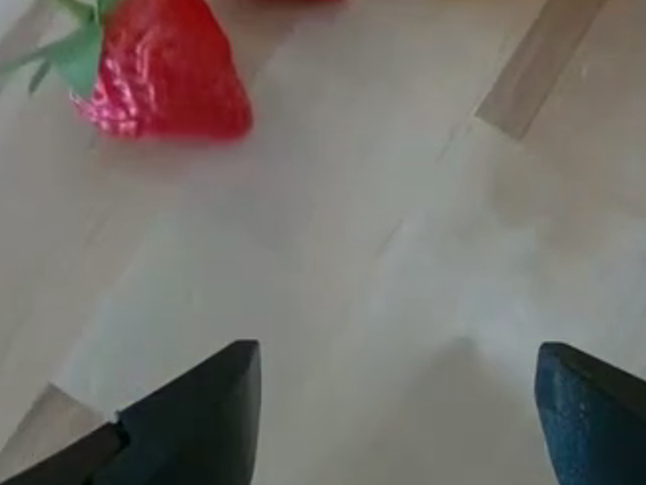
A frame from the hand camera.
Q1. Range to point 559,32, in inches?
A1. 5.6 in.

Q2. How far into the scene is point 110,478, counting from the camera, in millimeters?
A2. 62 mm.

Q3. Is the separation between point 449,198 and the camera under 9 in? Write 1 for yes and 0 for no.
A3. 1

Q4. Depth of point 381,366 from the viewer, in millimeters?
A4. 133 mm.

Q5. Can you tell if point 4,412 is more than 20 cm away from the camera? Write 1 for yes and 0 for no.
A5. 0

